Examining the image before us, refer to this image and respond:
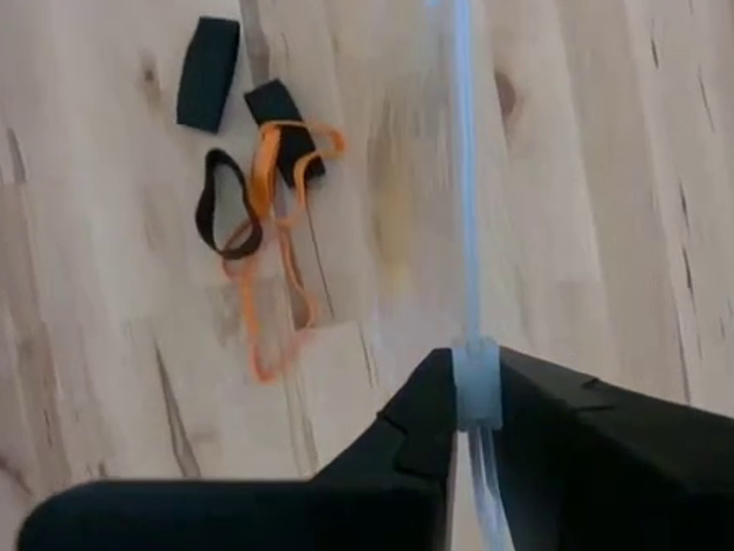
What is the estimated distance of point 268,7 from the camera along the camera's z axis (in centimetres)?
28.3

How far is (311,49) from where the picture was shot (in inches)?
11.20

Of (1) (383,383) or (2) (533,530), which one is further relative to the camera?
(1) (383,383)

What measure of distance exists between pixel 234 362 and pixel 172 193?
0.09 meters

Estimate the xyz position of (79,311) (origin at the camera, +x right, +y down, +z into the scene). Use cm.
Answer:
(-14.2, 1.8, 27.6)

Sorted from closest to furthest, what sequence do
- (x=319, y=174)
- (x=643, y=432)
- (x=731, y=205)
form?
(x=643, y=432)
(x=319, y=174)
(x=731, y=205)

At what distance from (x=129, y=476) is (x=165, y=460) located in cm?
1.9

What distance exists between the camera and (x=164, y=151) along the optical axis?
0.28m

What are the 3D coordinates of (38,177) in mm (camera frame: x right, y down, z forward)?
(-161, -48, 275)

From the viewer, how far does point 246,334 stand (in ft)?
0.92

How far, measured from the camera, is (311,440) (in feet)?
0.93

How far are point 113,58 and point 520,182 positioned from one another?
8.72 inches

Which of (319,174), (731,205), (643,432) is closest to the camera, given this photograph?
(643,432)

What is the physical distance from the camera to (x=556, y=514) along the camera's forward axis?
62mm

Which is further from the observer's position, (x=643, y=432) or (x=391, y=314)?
(x=391, y=314)

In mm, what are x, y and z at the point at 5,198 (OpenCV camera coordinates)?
(-176, -38, 274)

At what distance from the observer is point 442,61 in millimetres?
289

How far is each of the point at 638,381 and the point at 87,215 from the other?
31.2cm

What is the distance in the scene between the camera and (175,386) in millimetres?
279

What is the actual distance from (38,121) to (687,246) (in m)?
0.36

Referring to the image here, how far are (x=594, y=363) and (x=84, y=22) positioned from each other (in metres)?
0.33

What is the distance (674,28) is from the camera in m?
0.30
